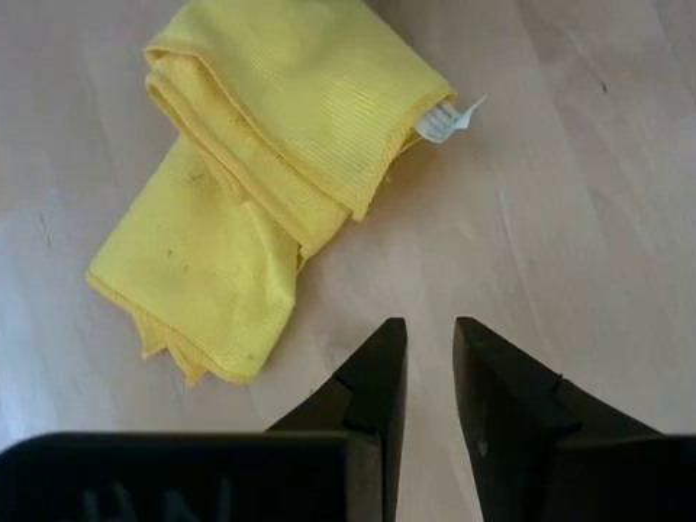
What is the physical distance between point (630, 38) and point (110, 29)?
28.3cm

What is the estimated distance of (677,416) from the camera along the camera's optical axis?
0.174 m

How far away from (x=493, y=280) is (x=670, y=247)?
7.1 cm

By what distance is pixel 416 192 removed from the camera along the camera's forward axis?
217 millimetres

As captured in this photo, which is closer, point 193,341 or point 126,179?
point 193,341

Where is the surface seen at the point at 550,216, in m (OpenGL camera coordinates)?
(0.087, 0.019, -0.195)

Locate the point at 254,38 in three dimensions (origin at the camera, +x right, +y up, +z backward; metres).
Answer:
(-0.039, 0.094, -0.201)

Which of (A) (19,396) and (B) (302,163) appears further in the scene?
(A) (19,396)

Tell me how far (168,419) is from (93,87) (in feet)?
0.669

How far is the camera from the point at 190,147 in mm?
252

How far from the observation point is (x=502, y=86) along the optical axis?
0.666 feet

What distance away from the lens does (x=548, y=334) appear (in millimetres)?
194

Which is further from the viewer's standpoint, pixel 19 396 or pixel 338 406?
pixel 19 396

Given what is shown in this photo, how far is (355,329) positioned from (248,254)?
0.065m

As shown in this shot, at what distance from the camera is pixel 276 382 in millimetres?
244

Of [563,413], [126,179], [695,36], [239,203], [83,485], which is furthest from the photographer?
[126,179]

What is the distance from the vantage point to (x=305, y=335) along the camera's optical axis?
9.38 inches

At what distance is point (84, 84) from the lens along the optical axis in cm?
29.9

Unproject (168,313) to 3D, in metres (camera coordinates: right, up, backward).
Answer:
(-0.090, -0.027, -0.244)

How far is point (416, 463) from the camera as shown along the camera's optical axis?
215mm

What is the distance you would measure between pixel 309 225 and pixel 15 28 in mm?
274

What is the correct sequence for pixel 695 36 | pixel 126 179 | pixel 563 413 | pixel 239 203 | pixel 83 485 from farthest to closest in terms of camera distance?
pixel 126 179 > pixel 239 203 > pixel 695 36 > pixel 563 413 > pixel 83 485

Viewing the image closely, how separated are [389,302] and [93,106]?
0.723 ft
